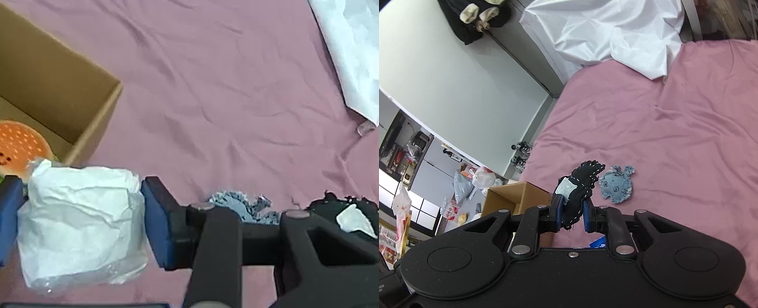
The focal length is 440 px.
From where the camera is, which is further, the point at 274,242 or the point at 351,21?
the point at 351,21

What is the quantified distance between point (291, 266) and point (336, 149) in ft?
1.421

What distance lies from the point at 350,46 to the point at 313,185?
26.6 centimetres

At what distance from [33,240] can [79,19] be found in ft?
1.118

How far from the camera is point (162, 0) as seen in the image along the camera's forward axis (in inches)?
19.43

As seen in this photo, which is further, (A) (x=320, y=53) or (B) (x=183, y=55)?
(A) (x=320, y=53)

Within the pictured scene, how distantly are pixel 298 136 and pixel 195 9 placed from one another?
0.646 ft

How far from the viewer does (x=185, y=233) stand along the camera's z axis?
0.108 meters

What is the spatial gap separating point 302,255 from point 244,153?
327mm

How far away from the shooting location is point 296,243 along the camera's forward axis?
3.62 inches

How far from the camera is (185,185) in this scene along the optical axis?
374 mm

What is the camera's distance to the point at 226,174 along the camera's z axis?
0.394 m

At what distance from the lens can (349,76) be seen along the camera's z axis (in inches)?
21.86

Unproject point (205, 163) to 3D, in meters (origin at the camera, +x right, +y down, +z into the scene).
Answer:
(0.015, 0.008, 0.391)

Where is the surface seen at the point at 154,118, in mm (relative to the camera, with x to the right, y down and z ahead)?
(-32, -32, 393)

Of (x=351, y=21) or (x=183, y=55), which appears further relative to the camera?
(x=351, y=21)

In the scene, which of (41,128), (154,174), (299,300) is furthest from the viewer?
(154,174)

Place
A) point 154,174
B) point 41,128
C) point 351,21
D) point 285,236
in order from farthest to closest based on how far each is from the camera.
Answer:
point 351,21
point 154,174
point 41,128
point 285,236

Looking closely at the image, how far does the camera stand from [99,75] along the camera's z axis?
0.925ft

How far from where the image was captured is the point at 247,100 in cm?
46.5

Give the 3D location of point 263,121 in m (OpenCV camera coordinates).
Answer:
(0.079, -0.032, 0.459)

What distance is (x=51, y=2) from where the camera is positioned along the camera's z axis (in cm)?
41.3

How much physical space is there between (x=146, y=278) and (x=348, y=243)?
0.246 meters
